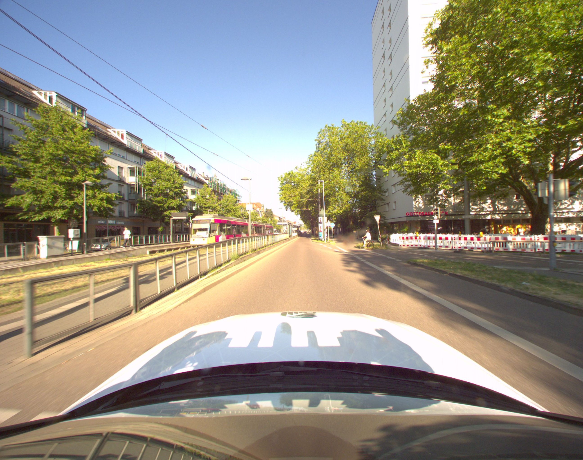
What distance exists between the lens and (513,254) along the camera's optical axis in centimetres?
1345

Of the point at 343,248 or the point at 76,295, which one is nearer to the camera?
the point at 76,295

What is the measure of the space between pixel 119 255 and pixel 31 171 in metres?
14.7

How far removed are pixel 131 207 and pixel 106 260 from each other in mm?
28712

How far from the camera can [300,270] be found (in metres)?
9.06

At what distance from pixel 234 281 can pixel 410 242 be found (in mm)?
18879

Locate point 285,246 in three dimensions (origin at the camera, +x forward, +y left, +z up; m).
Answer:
(25.64, 1.14, -2.01)

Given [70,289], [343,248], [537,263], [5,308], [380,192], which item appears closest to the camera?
[5,308]

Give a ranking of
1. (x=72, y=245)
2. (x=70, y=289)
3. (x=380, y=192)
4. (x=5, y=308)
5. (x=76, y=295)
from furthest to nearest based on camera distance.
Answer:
(x=380, y=192) > (x=72, y=245) > (x=70, y=289) > (x=76, y=295) > (x=5, y=308)

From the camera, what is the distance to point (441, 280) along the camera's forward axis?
6.79m

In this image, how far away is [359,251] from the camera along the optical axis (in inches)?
714

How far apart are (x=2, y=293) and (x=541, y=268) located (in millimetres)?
17986

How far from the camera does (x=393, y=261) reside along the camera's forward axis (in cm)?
1136

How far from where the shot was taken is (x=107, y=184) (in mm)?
28692

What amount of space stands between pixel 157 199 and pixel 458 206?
146 ft

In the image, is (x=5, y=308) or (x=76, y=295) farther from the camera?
(x=76, y=295)

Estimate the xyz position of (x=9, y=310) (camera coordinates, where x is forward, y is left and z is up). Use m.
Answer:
(4.70, 6.17, -1.75)

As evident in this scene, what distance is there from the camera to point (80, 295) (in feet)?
19.2

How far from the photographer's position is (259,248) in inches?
566

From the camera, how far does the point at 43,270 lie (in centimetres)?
984

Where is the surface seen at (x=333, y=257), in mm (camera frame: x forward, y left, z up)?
(13791, -2404, -1800)

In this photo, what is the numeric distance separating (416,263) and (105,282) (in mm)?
12246

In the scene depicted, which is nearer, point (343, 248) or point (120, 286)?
point (120, 286)
